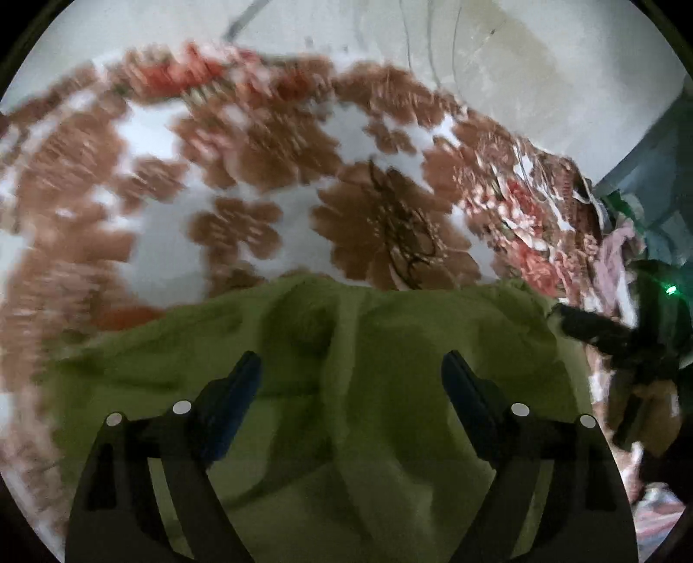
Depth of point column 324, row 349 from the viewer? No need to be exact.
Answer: ~17 cm
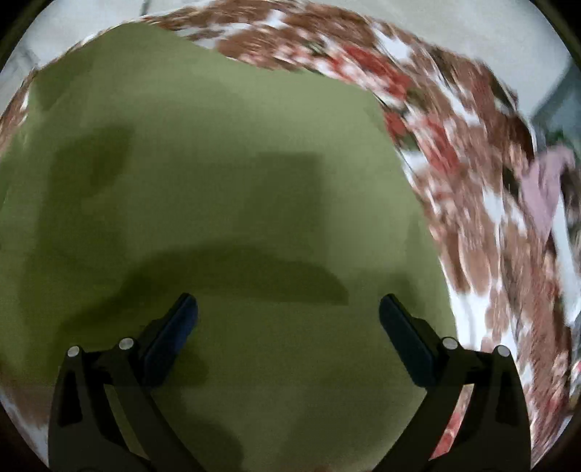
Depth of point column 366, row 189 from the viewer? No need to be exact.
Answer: ~18 cm
